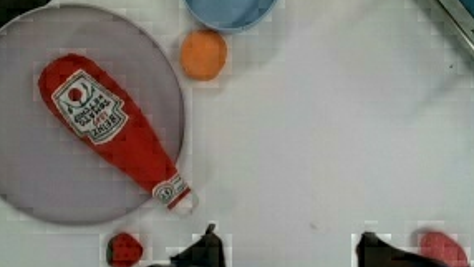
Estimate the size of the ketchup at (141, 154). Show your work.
Real span ≈ 22.2 cm
Edges: (50, 63), (193, 206)
Span in the image = sqrt((193 - 50)^2 + (206 - 63)^2) = 202 px
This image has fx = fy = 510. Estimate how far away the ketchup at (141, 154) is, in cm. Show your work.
Depth = focal length * real span / span in the image = 510 * 22.2 / 202 = 56.0 cm
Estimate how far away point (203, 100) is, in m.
0.588
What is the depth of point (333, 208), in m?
0.603
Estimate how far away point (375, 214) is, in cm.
60.5
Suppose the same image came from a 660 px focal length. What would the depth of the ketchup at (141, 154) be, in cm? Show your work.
Depth = focal length * real span / span in the image = 660 * 22.2 / 202 = 72.5 cm
